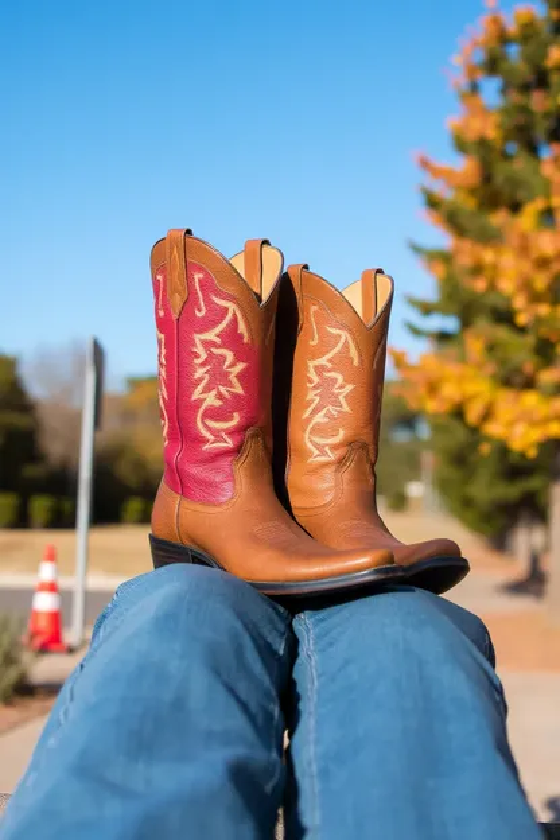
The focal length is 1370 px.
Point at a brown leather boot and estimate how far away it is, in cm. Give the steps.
Position in the image: (229, 427)
Endpoints: (183, 230), (269, 594)
Span in pixels = √((269 - 183)² + (594 - 230)²) = 374 px
Physical span ≈ 37.8 cm
Distance = focal length × physical span / span in pixels = 1370 × 37.8 / 374 = 138.5 cm
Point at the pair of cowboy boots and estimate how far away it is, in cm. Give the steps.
Position in the image: (304, 424)
Endpoints: (189, 230), (331, 591)
Span in pixels = √((331 - 189)² + (591 - 230)²) = 388 px
Physical span ≈ 39.7 cm
Distance = focal length × physical span / span in pixels = 1370 × 39.7 / 388 = 140.2 cm
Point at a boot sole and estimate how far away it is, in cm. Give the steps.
Position in the image: (268, 586)
Endpoints: (152, 556), (405, 580)
Span in pixels = √((405 - 152)² + (580 - 556)²) = 254 px
Physical span ≈ 22.8 cm
Distance = focal length × physical span / span in pixels = 1370 × 22.8 / 254 = 123.0 cm
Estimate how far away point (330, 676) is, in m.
1.122
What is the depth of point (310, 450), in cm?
145.3
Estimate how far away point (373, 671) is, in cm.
109.6
